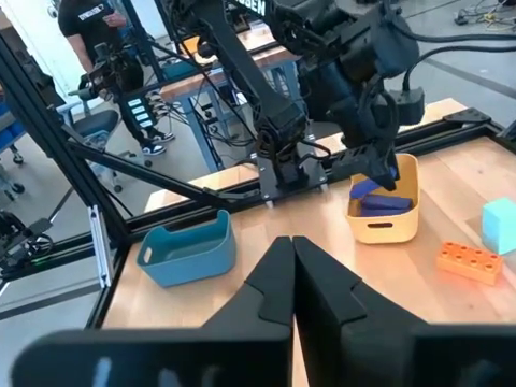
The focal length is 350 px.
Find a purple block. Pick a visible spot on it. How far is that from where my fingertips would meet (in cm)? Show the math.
Where the fingertips would meet: at (296, 250), depth ≈ 10.9 cm
Purple block: at (374, 202), depth ≈ 53.6 cm
Forward = object depth - fingertip depth = 53.6 - 10.9 = 42.7 cm
Right of the fingertips ≈ 16.3 cm
Down from the fingertips ≈ 0.0 cm
Straight-line distance = √(forward² + right² + down²) = √(42.7² + 16.3² + 0.0²) = 45.7 cm
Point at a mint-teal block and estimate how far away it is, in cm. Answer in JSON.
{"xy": [503, 213], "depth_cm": 38.9}
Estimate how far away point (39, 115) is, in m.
0.554
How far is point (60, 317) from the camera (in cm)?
187.5
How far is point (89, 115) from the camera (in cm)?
299.5
